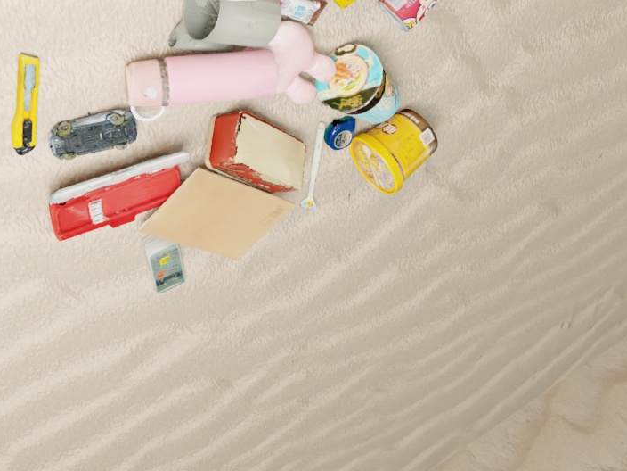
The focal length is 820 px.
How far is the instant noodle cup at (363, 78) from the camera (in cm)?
128.5
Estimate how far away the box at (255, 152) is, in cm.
124.0
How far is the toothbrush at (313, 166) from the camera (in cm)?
140.4
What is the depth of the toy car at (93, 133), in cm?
110.1
